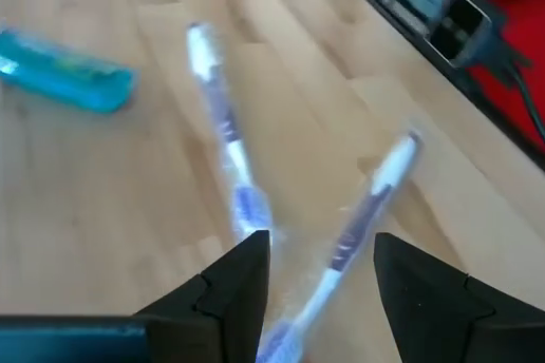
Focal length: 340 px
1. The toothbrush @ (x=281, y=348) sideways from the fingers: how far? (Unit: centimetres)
1.4 cm to the left, roughly.
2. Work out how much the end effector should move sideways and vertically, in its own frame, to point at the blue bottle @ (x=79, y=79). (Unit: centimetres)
You'd move 12.8 cm to the left and 5.0 cm up.
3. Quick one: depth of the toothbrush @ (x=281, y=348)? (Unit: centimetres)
Estimated at 13.5 cm.
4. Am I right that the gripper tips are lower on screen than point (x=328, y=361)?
No.
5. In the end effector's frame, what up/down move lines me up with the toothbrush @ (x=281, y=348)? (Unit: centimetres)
The TCP, moving up or down in the gripper's own frame to center on the toothbrush @ (x=281, y=348), needs to go 4.9 cm down.
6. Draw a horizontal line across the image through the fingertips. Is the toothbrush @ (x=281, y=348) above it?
No.
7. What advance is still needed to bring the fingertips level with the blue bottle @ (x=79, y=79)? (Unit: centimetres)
The blue bottle @ (x=79, y=79): 10.1 cm.
